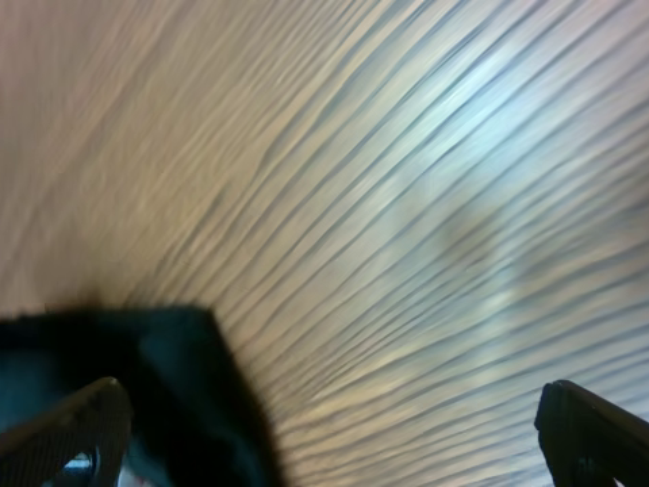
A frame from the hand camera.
point (306,246) range from camera: 22.2 cm
point (102,131) range from camera: 27.6 cm
point (53,380) range from camera: 27.2 cm
